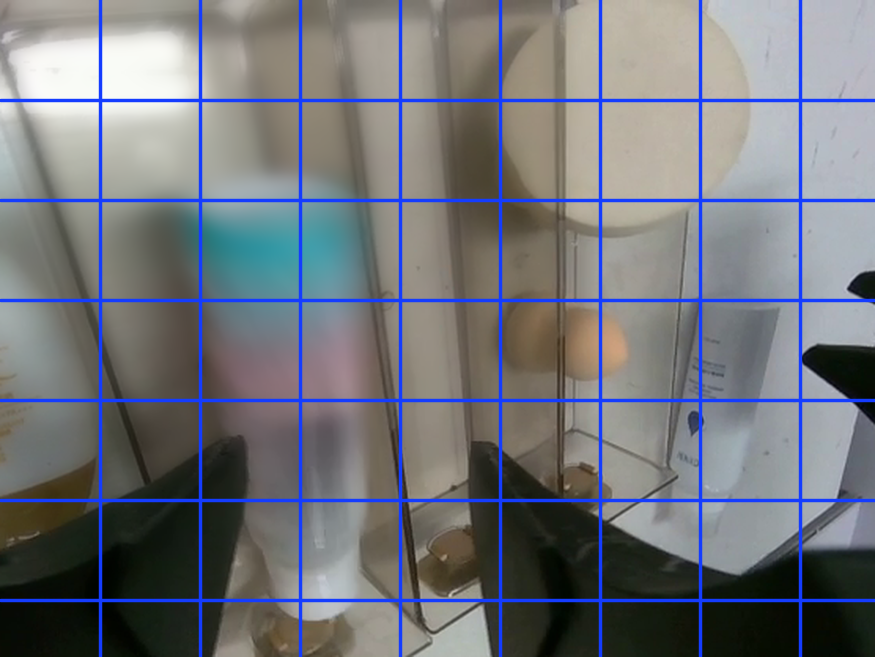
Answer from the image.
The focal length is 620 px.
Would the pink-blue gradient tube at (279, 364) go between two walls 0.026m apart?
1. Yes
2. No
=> 2
